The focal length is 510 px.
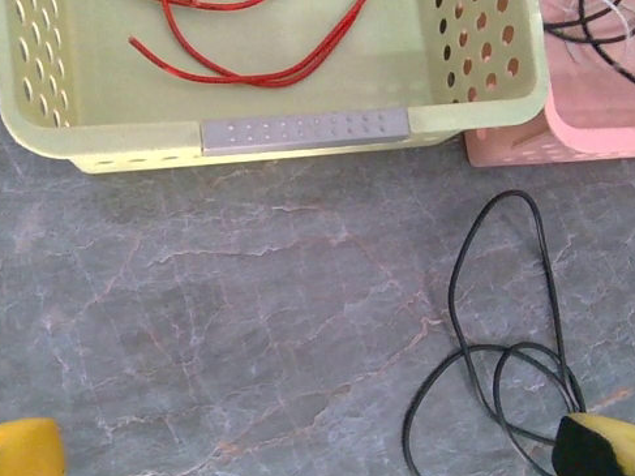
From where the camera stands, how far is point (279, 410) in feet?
0.85

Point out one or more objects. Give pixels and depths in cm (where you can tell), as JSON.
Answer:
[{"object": "black cable", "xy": [509, 352]}, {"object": "yellow-green basket", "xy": [304, 132], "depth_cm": 18.8}]

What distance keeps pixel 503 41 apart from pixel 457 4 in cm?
4.5

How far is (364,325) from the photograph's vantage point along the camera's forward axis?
10.78 inches

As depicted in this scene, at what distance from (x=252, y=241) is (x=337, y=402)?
0.09 m

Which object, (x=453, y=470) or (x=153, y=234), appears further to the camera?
(x=453, y=470)

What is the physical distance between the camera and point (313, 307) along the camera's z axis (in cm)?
26.8

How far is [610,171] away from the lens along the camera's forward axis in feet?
1.06

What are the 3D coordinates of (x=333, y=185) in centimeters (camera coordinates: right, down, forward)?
(0.8, -2.8, 27.9)

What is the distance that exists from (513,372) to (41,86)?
273 millimetres

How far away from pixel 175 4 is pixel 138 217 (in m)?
0.11

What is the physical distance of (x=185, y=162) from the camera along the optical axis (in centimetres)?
25.2

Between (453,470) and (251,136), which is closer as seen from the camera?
(251,136)

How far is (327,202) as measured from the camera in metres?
0.28

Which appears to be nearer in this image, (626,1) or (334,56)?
(334,56)

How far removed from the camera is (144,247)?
0.826 ft

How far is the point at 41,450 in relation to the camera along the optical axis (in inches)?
3.38

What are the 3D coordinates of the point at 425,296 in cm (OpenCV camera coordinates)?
(5.9, 3.2, 28.4)
